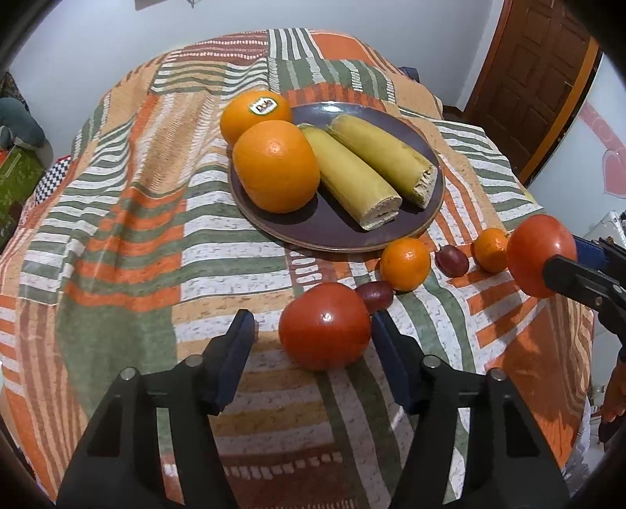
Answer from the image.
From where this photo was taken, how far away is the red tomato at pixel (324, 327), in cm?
10.1 cm
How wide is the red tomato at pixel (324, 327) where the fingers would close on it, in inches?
1.7 in
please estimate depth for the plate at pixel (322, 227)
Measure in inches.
6.8 in
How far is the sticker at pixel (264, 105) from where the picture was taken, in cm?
15.7 cm
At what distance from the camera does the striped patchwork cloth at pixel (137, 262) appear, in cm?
15.6 cm
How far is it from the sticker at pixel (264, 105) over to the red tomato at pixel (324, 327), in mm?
162 mm
